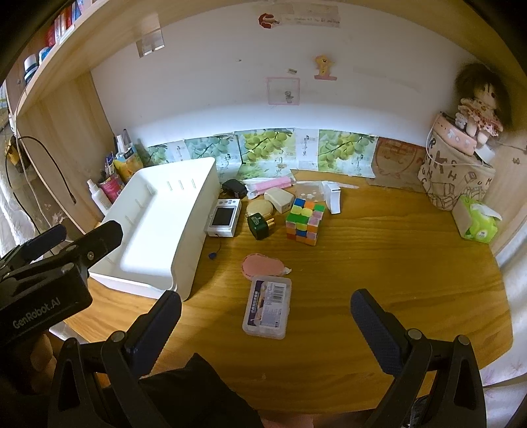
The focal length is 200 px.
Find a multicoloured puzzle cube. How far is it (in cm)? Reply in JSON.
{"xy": [304, 217], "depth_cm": 33.2}
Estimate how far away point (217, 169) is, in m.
0.545
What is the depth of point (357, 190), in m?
0.446
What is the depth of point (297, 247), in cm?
36.5
